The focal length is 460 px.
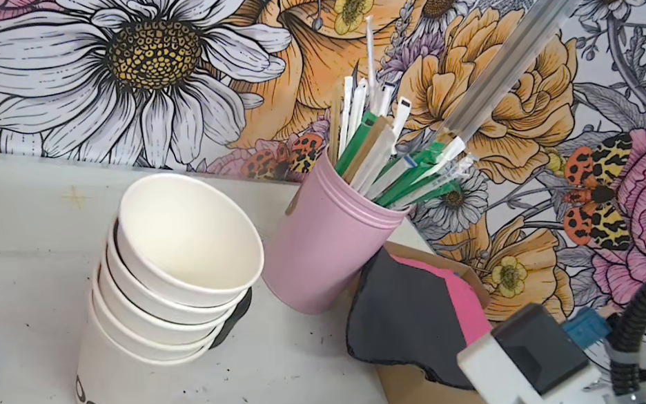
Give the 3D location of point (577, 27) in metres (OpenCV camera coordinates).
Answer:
(0.383, -0.244, 0.802)

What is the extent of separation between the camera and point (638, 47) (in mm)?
746

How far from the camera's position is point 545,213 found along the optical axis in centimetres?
80.6

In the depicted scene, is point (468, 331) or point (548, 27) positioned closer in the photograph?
point (468, 331)

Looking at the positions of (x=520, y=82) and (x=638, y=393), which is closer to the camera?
(x=638, y=393)

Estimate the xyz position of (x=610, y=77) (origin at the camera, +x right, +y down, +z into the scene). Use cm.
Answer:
(41.5, -16.4, 76.5)

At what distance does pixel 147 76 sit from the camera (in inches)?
21.25

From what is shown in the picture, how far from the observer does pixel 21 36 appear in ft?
1.47

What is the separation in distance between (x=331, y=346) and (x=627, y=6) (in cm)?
63.4

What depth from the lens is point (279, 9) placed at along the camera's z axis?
57.5cm

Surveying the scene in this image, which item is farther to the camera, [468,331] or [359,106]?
[468,331]

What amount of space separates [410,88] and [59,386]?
645 mm

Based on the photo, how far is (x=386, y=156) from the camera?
0.43 m

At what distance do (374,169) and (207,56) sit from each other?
0.26 meters

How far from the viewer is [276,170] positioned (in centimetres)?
73.9

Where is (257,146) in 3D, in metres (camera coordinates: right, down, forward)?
(-0.100, -0.074, 0.687)

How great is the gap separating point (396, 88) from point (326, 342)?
418mm

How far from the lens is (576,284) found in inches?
30.15

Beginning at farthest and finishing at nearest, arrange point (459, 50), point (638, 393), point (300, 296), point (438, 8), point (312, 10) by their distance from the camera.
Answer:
point (459, 50) → point (438, 8) → point (312, 10) → point (300, 296) → point (638, 393)

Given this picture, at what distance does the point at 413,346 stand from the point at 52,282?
14.39 inches

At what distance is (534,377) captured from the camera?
21.3 centimetres

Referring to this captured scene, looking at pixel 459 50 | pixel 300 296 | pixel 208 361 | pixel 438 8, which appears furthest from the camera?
pixel 459 50

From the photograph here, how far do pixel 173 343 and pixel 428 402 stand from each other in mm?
336
